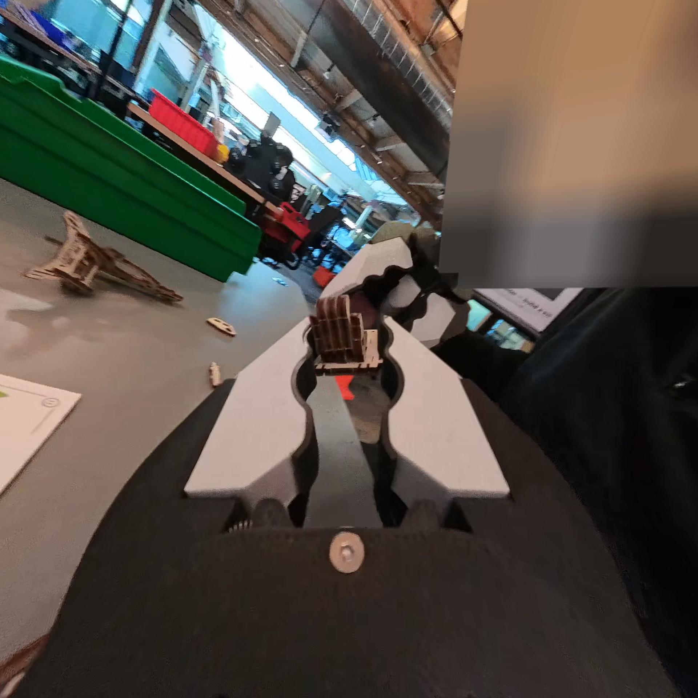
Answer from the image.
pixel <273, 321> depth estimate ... 0.45 meters.
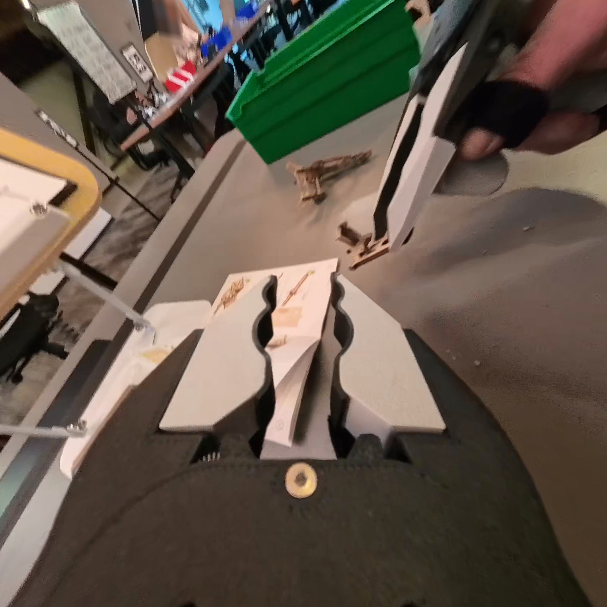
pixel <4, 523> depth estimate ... 0.30 meters.
